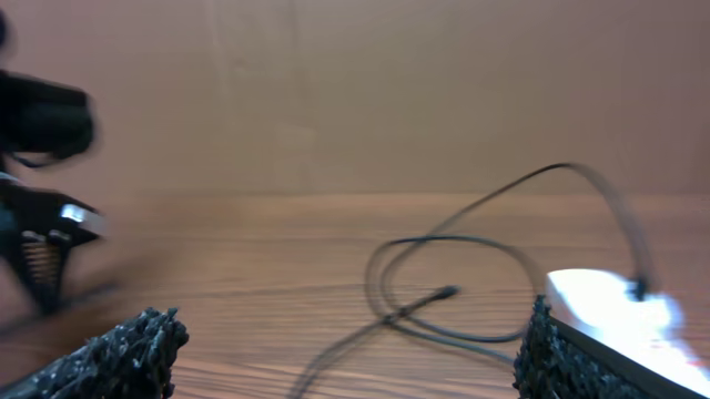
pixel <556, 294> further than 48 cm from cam No.
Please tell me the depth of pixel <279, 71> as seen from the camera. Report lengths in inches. 23.1
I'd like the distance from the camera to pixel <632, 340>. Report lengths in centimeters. 26.5
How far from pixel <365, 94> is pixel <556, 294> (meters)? 0.391
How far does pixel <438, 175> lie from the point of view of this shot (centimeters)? 61.3
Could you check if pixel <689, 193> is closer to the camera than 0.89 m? Yes.
